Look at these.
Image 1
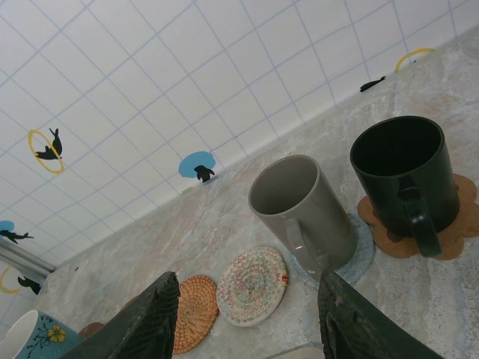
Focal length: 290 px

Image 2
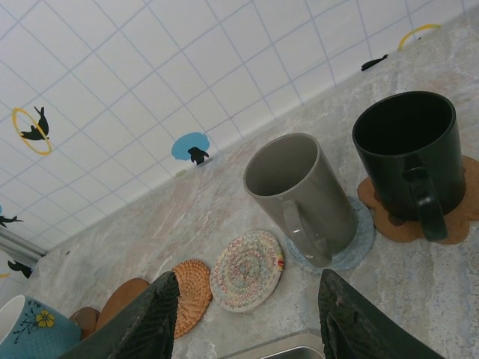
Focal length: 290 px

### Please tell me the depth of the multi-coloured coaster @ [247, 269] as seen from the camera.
Approximately 36.2 centimetres.

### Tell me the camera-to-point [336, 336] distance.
Approximately 8.2 centimetres.

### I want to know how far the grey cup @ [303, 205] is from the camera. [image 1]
Approximately 26.2 centimetres.

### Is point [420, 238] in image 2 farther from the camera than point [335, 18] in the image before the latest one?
No.

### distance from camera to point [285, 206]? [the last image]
Approximately 25.2 centimetres.

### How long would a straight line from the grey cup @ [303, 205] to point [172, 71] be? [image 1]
Approximately 39.1 centimetres.

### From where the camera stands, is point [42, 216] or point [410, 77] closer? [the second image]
Point [410, 77].

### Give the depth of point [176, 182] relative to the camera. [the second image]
Approximately 62.3 centimetres.

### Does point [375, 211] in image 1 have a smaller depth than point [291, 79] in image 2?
Yes.

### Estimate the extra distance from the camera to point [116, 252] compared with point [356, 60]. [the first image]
Approximately 12.1 centimetres.

